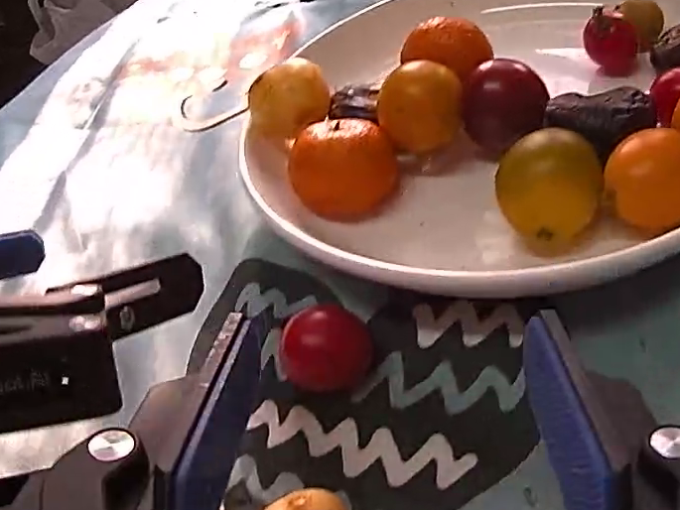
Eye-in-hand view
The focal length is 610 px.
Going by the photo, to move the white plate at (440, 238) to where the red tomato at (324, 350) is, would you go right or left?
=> left
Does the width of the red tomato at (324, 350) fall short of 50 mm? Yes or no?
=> Yes.
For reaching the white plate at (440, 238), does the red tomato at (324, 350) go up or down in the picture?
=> up
